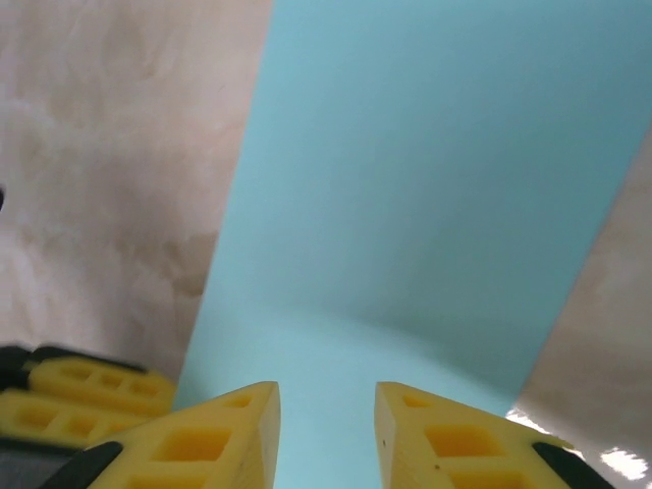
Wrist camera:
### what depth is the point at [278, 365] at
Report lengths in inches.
Roughly 5.4 in

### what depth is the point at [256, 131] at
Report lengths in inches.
Roughly 5.0 in

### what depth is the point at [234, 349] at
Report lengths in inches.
Roughly 5.8 in

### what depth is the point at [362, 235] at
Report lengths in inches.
Roughly 4.5 in

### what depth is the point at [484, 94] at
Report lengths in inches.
Roughly 3.6 in

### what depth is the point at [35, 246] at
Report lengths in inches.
Roughly 8.8 in

